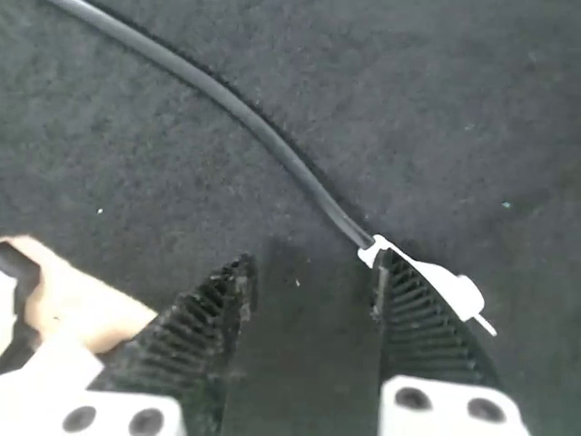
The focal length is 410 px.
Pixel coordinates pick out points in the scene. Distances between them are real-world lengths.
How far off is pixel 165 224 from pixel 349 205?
5.5 centimetres

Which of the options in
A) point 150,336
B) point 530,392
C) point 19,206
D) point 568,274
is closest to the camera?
point 150,336

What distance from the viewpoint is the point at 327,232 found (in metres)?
0.126

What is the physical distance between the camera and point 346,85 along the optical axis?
0.108 metres

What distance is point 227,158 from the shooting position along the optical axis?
0.377ft

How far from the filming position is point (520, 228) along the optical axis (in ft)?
0.427

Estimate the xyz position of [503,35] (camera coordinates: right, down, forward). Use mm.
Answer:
(56, -45, 106)

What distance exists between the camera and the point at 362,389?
0.510ft

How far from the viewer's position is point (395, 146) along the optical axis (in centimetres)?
11.6

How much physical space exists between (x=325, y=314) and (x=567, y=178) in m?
0.085

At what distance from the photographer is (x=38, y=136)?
0.109 meters

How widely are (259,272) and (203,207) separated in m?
0.028

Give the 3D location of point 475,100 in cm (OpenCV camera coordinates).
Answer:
(5.2, -3.0, 11.2)

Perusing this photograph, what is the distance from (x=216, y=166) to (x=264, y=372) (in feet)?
0.258

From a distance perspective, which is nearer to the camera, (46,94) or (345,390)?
(46,94)

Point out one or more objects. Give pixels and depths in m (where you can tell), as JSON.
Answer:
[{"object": "white plug", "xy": [426, 275]}, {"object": "black table", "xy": [436, 91], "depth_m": 0.111}]

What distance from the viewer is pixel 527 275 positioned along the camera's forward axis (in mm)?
138
